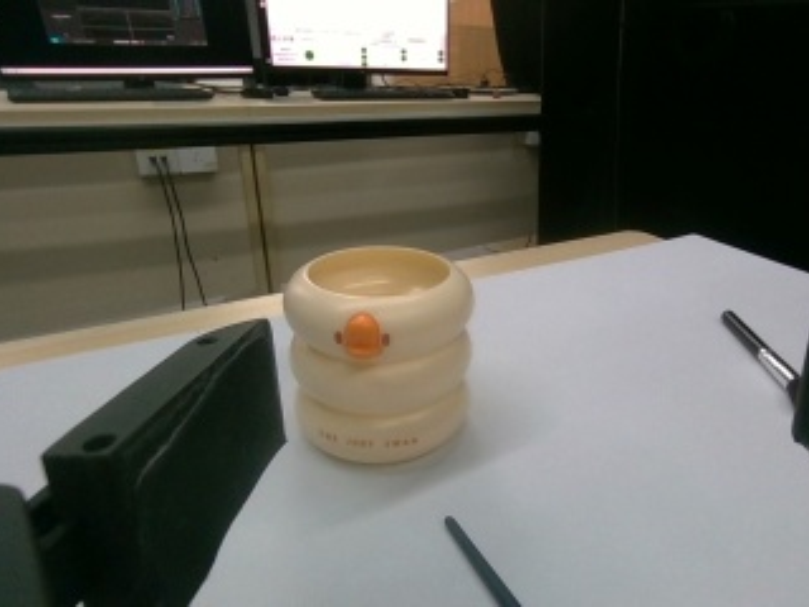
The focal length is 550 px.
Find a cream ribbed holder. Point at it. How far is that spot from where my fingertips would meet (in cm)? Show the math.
Where the fingertips would meet: pixel (527, 340), depth ~ 11.4 cm
Cream ribbed holder: pixel (355, 345), depth ~ 25.9 cm
Ahead = object depth - fingertip depth = 25.9 - 11.4 = 14.5 cm
Right of the fingertips ~ -6.9 cm
Down from the fingertips ~ 1.2 cm
Straight-line distance = sqrt(ahead**2 + right**2 + down**2) = sqrt(14.5**2 + (-6.9)**2 + 1.2**2) = 16.1 cm
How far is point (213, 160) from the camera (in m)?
1.34
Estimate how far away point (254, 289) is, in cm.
153.0
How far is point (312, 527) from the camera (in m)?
0.26
